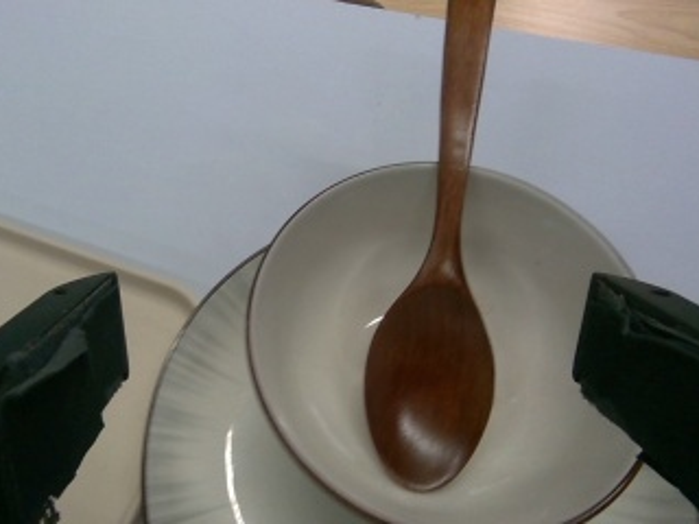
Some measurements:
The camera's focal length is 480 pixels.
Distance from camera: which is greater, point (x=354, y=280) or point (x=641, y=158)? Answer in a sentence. Point (x=641, y=158) is the more distant one.
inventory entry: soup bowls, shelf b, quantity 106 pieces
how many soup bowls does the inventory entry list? it lists 106 pieces.
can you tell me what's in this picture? a brown spoon rests in a pale bowl stacked on a plate, with part of a cream tray to the left and dark gripper fingers at both sides.
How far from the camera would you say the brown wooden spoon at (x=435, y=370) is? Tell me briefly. About 165 mm from the camera.
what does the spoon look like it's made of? it looks like it's made of wood.
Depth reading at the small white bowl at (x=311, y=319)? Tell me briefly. Looks like 172 mm.
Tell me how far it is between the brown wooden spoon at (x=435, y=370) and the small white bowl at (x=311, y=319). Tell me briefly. About 46 mm.
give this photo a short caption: spoon in a bowl on a plate
